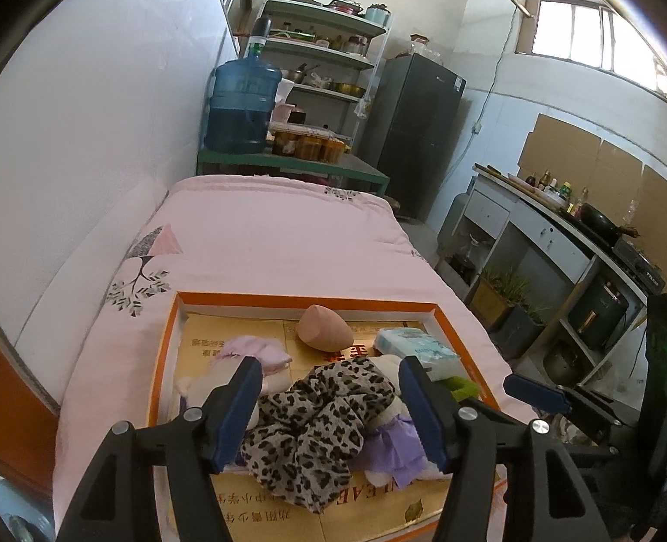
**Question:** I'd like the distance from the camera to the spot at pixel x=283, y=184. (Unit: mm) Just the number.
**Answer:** 594

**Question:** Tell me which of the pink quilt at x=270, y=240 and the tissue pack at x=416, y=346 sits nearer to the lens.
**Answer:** tissue pack

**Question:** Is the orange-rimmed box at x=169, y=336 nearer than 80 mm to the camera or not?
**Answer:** nope

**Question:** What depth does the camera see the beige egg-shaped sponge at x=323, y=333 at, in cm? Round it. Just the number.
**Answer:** 23

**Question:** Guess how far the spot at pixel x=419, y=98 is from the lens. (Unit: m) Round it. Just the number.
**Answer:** 1.71

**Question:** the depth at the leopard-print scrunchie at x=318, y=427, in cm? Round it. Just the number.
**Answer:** 14

